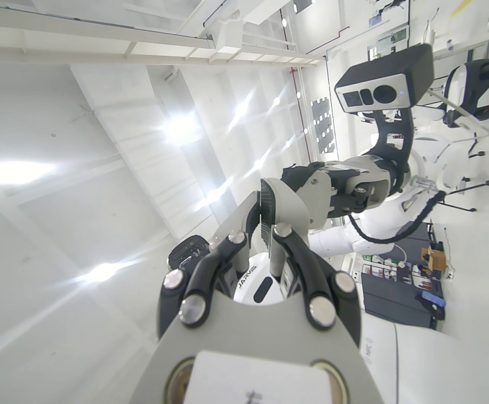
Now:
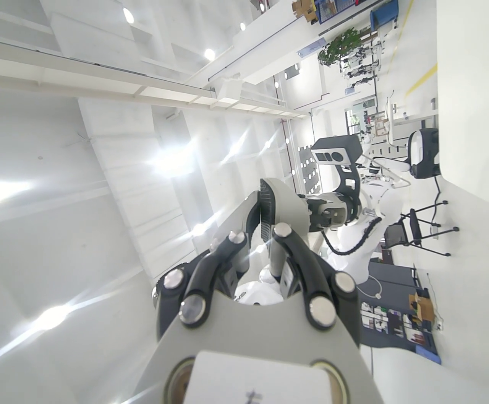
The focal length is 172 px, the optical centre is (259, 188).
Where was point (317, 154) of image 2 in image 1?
[346, 95]
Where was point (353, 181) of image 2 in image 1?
[400, 136]
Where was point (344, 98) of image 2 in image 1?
[367, 31]
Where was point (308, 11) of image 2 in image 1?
out of view
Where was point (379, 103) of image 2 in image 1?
[412, 33]
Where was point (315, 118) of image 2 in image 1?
[331, 63]
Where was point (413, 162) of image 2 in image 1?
[451, 107]
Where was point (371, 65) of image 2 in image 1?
out of view
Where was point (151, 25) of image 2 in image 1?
out of view
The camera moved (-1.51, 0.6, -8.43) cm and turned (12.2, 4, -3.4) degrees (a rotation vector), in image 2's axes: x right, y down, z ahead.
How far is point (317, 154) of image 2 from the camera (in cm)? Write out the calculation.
Match in image 1: (346, 95)
Lens distortion: small
With the camera's turn undone = (346, 95) rotated by (-12.2, -4, 3.4) degrees = (329, 144)
Disparity in x = 329 - 317 = 12 px
Pixels from centre = 329 - 259 = 70 px
Depth = (focal length * move right - pixels from centre * move ahead) / disparity = (172 * (-1.51) - 70 * (-8.43)) / 12 = (-259.72 - (-590.1)) / 12 = 330.38 / 12 = 27.5 cm
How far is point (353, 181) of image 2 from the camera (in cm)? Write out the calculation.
Match in image 1: (400, 136)
Lens distortion: small
With the camera's turn undone = (400, 136) rotated by (-12.2, -4, 3.4) degrees = (378, 183)
Disparity in x = 378 - 353 = 25 px
Pixels from centre = 378 - 259 = 119 px
Depth = (focal length * move right - pixels from centre * move ahead) / disparity = (172 * (-1.51) - 119 * (-8.43)) / 25 = (-259.72 - (-1003.17)) / 25 = 743.45 / 25 = 29.7 cm
